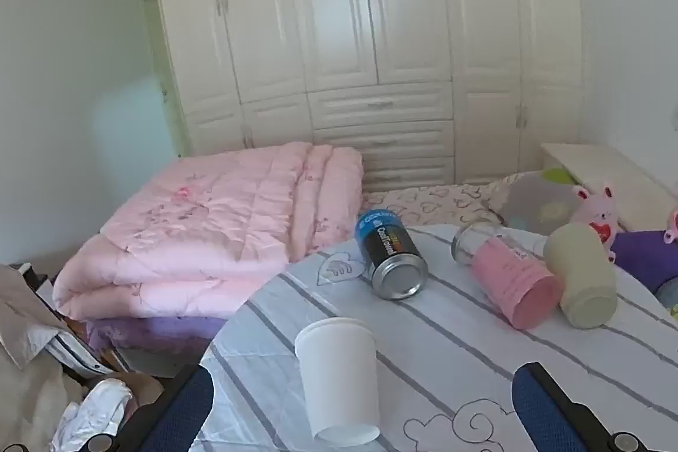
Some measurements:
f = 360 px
Input: If the white paper cup @ column 333, row 348 is nudged a bit to the right in the camera view, does the horizontal gap between it and the pink cup @ column 516, row 282 shrink? Format: JSON
Output: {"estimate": "yes"}
Input: Would a robot that believes the white paper cup @ column 333, row 348 is further left than the pink cup @ column 516, row 282 in this view be mistaken? Format: JSON
Output: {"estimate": "no"}
